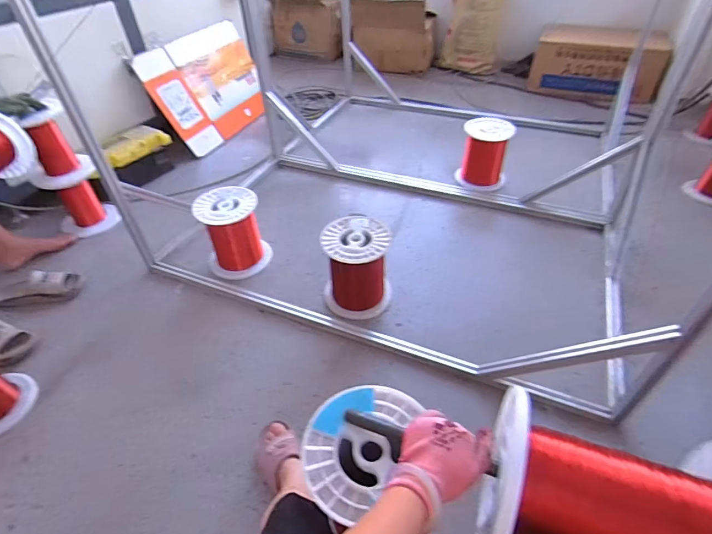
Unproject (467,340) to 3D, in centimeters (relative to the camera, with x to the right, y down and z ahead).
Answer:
(31.9, 21.0, 115.3)

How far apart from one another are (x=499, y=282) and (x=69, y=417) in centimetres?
128.1

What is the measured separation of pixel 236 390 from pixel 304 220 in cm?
72.4

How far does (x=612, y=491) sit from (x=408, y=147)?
1729 millimetres

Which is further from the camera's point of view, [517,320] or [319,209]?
[319,209]

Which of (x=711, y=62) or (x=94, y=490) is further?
(x=711, y=62)

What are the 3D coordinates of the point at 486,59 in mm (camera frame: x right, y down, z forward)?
(830, -1319, 2560)

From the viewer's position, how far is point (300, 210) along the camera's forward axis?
63.24 inches

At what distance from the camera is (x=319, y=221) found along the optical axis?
156.8cm

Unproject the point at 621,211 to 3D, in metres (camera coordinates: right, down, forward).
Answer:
(0.855, -0.179, 1.292)

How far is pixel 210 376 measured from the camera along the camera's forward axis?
109.2 cm

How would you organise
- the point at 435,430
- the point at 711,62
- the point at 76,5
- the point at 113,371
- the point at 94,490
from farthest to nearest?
1. the point at 711,62
2. the point at 76,5
3. the point at 113,371
4. the point at 94,490
5. the point at 435,430

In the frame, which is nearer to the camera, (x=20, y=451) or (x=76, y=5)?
(x=20, y=451)

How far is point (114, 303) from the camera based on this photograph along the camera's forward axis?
50.40 inches

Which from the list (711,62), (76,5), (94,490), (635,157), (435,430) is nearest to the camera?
(435,430)

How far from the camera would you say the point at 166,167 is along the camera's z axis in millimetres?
1786

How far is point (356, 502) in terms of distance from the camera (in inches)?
18.18

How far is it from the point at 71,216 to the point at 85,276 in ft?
1.160

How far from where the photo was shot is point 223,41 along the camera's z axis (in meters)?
2.117

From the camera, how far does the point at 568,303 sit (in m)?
1.204

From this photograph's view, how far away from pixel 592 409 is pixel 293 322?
31.57 inches

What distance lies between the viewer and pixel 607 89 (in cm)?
219.4

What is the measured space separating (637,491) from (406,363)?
705 mm
